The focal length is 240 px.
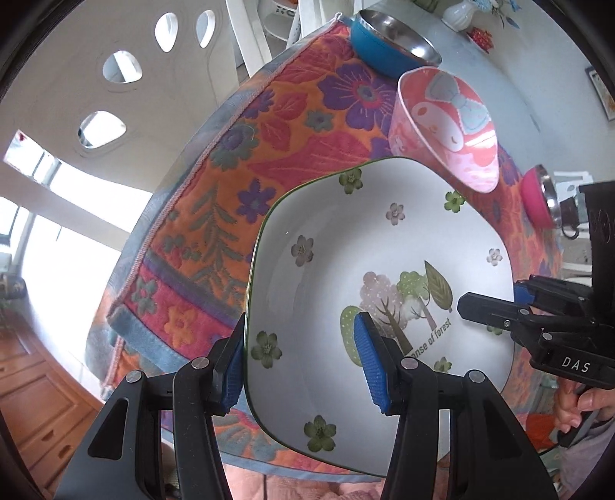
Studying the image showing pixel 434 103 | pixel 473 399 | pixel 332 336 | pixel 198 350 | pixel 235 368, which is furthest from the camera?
pixel 434 103

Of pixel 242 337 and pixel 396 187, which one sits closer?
pixel 242 337

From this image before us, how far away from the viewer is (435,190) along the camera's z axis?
0.12 m

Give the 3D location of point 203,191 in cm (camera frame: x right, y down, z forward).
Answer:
(-7.6, -5.0, 16.3)

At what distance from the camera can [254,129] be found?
179mm

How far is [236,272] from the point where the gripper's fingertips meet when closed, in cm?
6.3

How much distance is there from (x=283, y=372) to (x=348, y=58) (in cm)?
33.1

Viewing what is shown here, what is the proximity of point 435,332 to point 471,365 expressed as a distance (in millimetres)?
35

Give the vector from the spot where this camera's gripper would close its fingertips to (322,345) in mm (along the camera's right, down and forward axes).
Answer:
(10, 8, -20)

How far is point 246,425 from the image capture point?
0.15 metres

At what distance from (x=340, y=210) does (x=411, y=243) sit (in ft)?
0.16

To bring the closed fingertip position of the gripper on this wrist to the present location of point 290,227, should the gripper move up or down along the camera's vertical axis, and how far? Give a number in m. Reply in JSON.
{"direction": "up", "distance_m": 0.048}

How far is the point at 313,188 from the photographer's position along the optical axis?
10.9 cm

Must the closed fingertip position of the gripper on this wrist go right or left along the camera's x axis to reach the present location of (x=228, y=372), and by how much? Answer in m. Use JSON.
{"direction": "left", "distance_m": 0.025}

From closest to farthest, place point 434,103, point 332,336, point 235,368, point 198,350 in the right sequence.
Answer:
1. point 235,368
2. point 332,336
3. point 198,350
4. point 434,103

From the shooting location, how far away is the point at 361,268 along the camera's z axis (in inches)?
4.80

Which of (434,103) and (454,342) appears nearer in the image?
(454,342)

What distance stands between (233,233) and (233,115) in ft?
0.36

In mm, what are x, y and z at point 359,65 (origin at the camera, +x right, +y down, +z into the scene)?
(70, -241, 219)

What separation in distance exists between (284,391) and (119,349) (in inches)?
5.65

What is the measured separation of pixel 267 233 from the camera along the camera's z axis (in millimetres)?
102

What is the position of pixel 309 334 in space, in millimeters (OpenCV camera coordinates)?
(3, 37, 109)

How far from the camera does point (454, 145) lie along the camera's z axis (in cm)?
23.0

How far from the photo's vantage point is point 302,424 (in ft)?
0.28

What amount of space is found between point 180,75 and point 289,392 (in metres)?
0.35

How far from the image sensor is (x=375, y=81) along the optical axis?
222 mm

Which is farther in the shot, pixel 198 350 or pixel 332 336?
pixel 198 350
